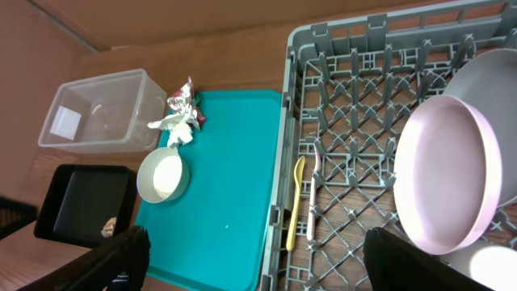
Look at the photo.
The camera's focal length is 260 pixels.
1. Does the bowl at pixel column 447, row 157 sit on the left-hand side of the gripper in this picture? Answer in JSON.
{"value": false}
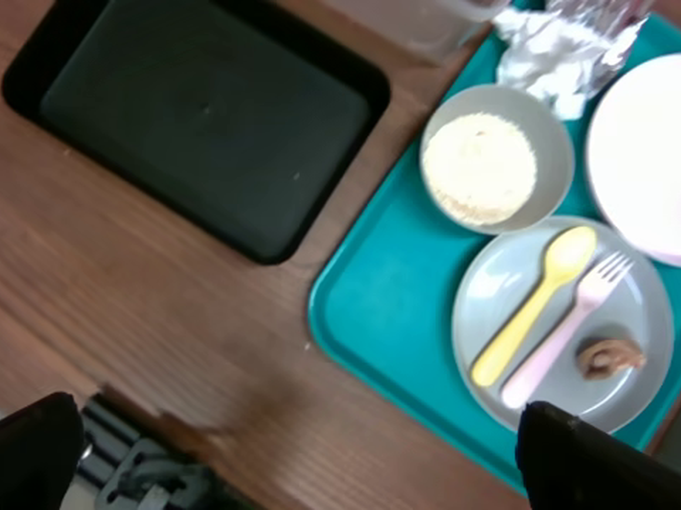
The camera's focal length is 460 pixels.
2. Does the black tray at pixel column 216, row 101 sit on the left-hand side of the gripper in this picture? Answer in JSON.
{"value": true}
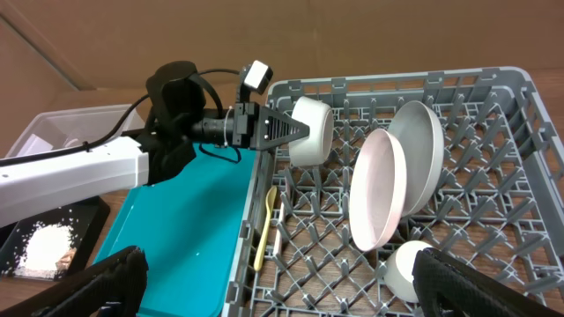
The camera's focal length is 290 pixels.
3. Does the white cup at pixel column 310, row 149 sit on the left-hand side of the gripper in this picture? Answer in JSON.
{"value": false}
